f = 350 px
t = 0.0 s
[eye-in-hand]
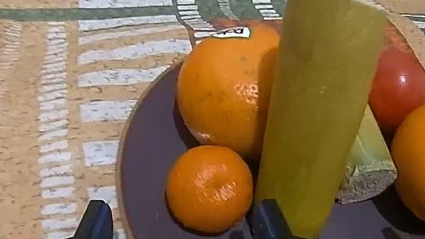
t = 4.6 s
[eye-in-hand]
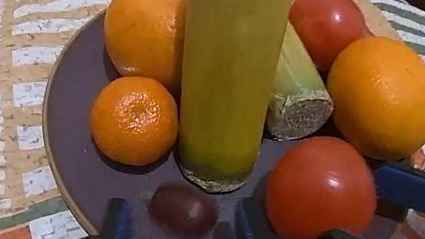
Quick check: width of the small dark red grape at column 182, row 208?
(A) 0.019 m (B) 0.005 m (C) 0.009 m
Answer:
(A) 0.019 m
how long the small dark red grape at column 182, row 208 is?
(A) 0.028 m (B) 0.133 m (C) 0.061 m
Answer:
(A) 0.028 m
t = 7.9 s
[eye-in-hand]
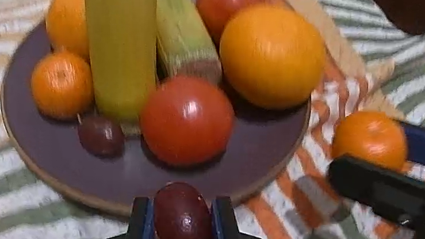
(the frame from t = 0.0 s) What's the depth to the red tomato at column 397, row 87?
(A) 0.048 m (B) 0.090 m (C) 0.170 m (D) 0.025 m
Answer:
(C) 0.170 m
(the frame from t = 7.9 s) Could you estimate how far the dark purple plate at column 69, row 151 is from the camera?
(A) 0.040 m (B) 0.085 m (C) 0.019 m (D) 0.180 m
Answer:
(D) 0.180 m
